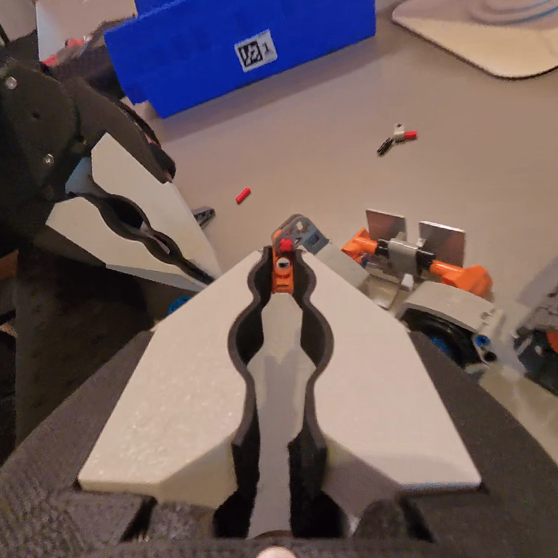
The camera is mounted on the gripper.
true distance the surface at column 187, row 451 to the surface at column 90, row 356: 22.5 centimetres.
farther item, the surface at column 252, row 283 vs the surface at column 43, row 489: The surface at column 252, row 283.
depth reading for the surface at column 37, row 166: 22.2 centimetres.
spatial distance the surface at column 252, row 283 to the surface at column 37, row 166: 17.4 centimetres.
